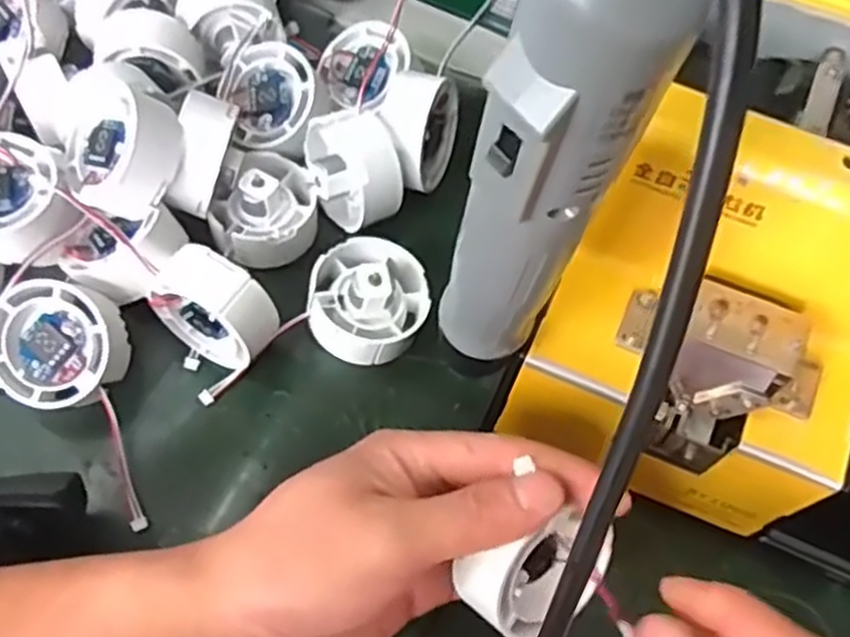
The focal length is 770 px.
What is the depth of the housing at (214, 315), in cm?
34.3
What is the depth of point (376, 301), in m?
0.338
